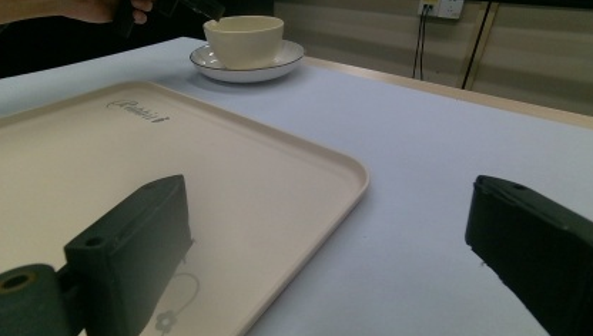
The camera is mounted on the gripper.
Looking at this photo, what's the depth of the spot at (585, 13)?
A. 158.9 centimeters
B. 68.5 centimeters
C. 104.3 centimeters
C
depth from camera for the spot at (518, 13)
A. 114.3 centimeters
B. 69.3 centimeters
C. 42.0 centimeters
A
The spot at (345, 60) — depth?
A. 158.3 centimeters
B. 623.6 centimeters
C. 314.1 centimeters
A
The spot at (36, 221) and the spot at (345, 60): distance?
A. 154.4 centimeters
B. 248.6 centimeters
A
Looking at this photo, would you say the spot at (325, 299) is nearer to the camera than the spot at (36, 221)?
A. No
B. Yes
B
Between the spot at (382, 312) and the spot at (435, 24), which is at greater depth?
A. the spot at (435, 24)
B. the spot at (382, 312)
A
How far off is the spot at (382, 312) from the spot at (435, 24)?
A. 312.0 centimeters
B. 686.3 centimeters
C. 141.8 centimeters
C
